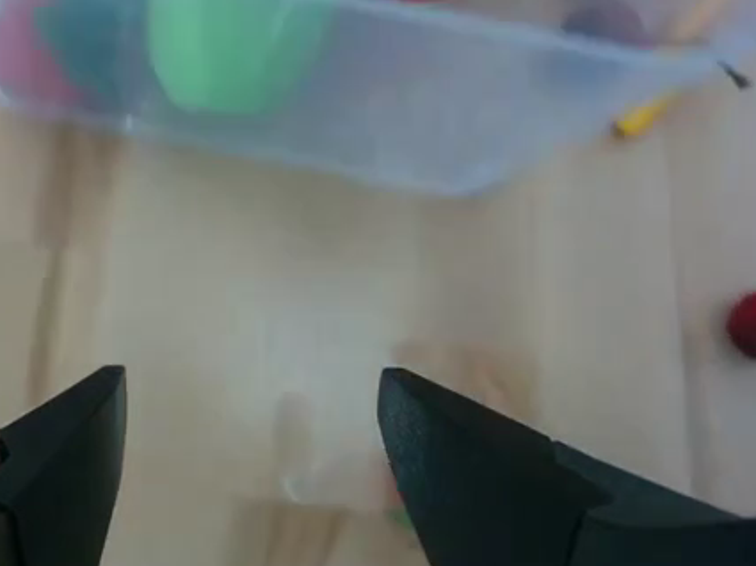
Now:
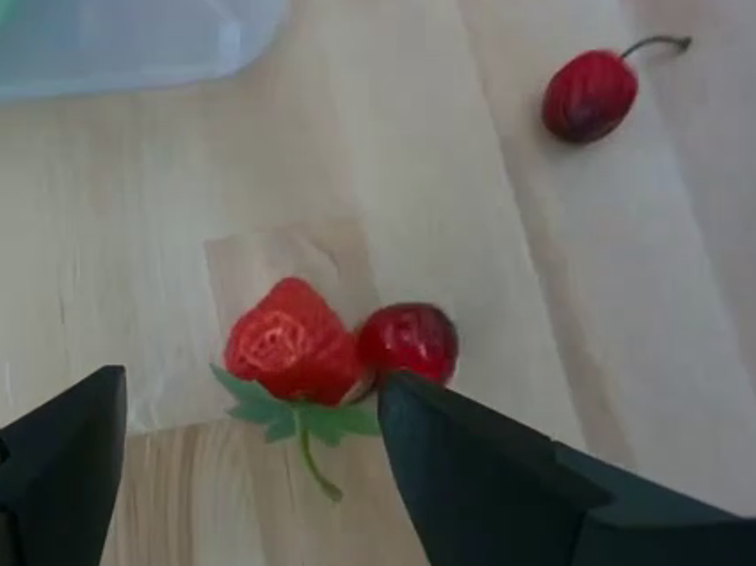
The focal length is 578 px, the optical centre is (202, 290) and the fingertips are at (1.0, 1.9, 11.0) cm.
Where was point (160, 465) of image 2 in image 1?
[301, 540]
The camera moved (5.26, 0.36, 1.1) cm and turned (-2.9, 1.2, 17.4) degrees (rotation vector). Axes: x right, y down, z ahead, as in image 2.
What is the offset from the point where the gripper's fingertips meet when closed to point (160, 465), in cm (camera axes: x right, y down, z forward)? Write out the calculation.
Match in image 1: (301, 540)
Lens distortion: small
Corrected for the turn = (301, 540) rotated by (2.9, -1.2, -17.4) degrees = (351, 467)
Parallax in x = 351 − 160 = 191 px
Pixels from centre = 351 − 202 = 149 px
Depth = (focal length × move right − pixels from centre × move ahead) / parallax = (578 × 5.26 − 149 × 1.1) / 191 = (3040.28 − 163.9) / 191 = 2876.38 / 191 = 15.1 cm
Right of the camera = (x − centre x) × depth / focal length = (160 − 202) × 15.1 / 578 = -1.1 cm
Down from the camera = (y − centre y) × depth / focal length = (465 − 290) × 15.1 / 578 = 4.6 cm
Offset = (right, down, depth) − fingertips = (-1.1, 4.6, 15.1) − (1.0, 1.9, 11.0) = (-2.1, 2.7, 4.1) cm
Would the fingertips close on that exact spot? no
